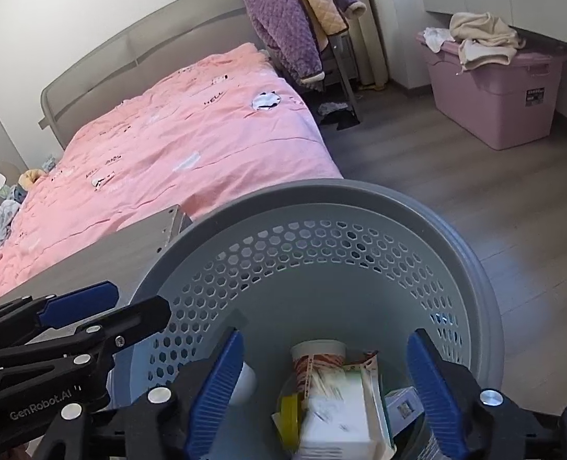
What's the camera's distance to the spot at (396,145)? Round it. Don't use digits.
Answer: one hundred forty-five centimetres
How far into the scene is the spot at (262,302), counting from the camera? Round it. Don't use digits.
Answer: thirty-three centimetres
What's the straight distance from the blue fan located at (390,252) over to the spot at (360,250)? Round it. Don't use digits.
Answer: can't see any blue fan
